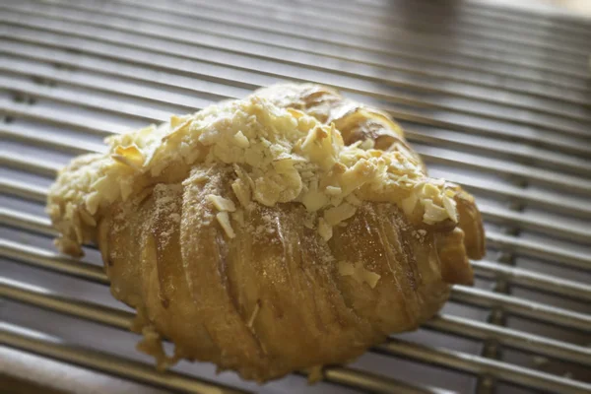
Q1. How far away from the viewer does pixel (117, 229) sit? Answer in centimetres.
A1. 30.4 centimetres

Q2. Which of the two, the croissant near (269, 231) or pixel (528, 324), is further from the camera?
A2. pixel (528, 324)

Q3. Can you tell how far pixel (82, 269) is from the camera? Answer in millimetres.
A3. 338 millimetres

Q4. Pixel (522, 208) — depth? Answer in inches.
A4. 15.2 inches

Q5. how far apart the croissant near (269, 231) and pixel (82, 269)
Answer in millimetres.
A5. 89 millimetres

